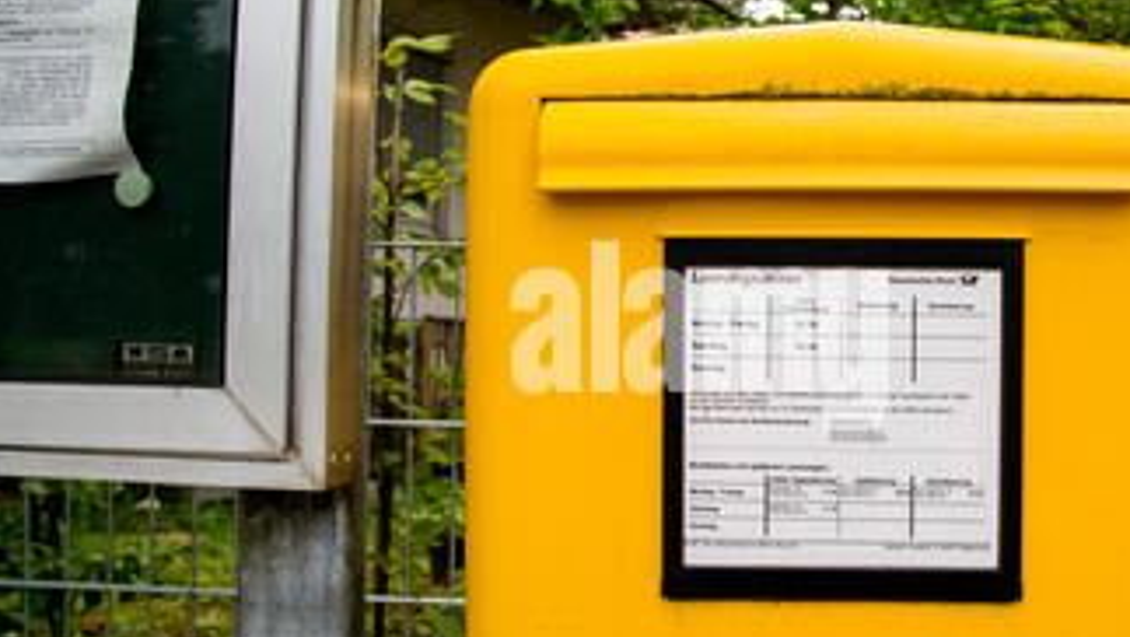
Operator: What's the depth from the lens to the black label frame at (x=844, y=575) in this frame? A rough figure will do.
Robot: Somewhere near 0.79 m.
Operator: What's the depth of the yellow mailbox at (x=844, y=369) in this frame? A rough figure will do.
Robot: Somewhere near 0.79 m.
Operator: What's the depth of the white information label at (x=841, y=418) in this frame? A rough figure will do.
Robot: Somewhere near 0.80 m.
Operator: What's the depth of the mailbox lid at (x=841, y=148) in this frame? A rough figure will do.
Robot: Somewhere near 0.78 m.
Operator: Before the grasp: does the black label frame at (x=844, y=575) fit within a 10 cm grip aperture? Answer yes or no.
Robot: no
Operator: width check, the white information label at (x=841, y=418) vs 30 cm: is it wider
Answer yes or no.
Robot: no
